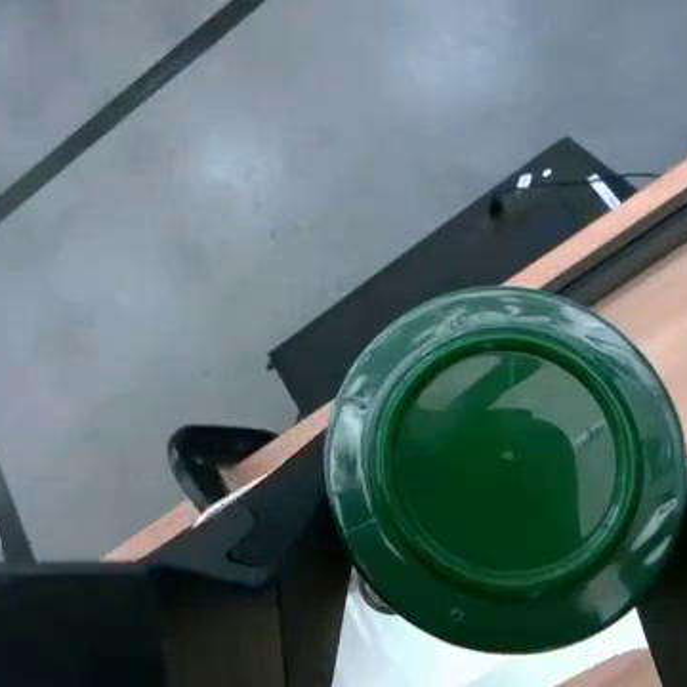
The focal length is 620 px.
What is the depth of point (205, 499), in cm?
33.5
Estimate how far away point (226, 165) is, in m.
1.449
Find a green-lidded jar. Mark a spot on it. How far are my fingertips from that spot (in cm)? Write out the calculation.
Where the fingertips would meet: at (467, 457), depth ≈ 11.0 cm
Green-lidded jar: at (508, 460), depth ≈ 7.0 cm
Forward = object depth - fingertip depth = 7.0 - 11.0 = -4.0 cm
Right of the fingertips ≈ 0.1 cm
Down from the fingertips ≈ -0.6 cm
Total distance = √(forward² + right² + down²) = √((-4.0)² + 0.1² + (-0.6)²) = 4.0 cm
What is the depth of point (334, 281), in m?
1.324
